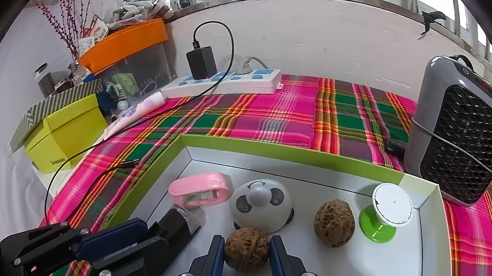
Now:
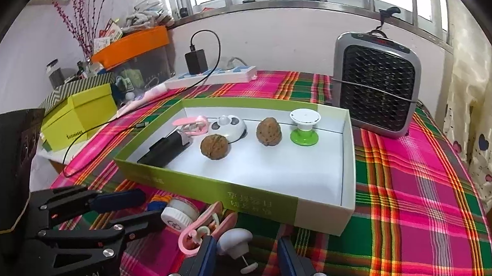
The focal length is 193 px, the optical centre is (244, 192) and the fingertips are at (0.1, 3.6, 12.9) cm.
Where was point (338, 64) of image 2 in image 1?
[430, 107]
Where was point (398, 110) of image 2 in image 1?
[481, 182]
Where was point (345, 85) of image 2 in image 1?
[434, 139]
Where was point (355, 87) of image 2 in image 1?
[445, 145]
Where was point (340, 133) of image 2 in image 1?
[417, 209]
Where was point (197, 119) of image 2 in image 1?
[211, 181]
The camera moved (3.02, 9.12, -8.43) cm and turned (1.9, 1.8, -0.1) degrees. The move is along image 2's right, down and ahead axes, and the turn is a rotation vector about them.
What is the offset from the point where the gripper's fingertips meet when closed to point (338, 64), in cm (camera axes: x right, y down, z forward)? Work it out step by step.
Same point in image 1: (430, 107)
Lens distortion: too large to triangulate
Depth ≈ 17.5 cm
Right of the camera ≈ 11.4 cm
Down from the camera ≈ -15.6 cm
From the fingertips = (right, down, depth) - fingertips = (11.4, -15.6, 17.5) - (0.1, 3.6, 12.9) = (11.3, -19.2, 4.6) cm
Between the fingers? no
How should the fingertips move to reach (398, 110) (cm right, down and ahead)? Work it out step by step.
Same point in image 1: (481, 182)
Lens distortion: too large to triangulate
Depth ≈ 15.9 cm
Right of the camera ≈ 18.4 cm
Down from the camera ≈ -9.9 cm
From the fingertips = (right, down, depth) - fingertips = (18.4, -9.9, 15.9) - (0.1, 3.6, 12.9) = (18.3, -13.5, 3.0) cm
Between the fingers? no
